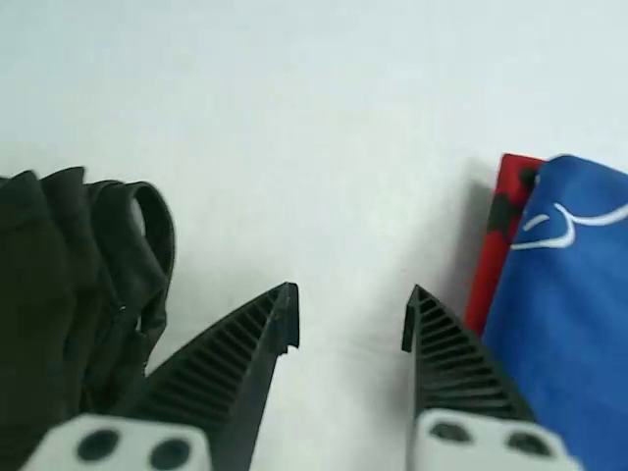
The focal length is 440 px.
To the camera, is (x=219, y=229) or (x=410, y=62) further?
(x=410, y=62)

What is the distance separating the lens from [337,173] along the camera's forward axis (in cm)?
21.8

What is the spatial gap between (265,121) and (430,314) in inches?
5.70

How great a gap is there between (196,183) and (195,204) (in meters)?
0.011

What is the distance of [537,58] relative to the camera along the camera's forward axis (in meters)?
0.258

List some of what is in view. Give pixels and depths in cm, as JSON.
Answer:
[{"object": "blue shirt", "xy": [569, 293], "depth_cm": 14.6}]

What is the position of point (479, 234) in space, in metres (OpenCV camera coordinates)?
(0.081, 0.001, 0.212)

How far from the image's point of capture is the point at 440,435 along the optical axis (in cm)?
7.4

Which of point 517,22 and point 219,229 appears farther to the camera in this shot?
point 517,22

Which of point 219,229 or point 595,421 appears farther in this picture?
point 219,229

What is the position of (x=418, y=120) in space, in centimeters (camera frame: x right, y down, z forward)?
(5.7, -5.9, 23.4)

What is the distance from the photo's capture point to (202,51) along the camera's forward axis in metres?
0.238

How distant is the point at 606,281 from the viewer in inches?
5.91

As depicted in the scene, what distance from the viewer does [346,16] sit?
0.257 metres

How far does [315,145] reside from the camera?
22.3cm

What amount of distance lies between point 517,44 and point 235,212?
19.4 centimetres

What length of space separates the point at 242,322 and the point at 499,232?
0.119 m

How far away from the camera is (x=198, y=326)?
18.4 centimetres
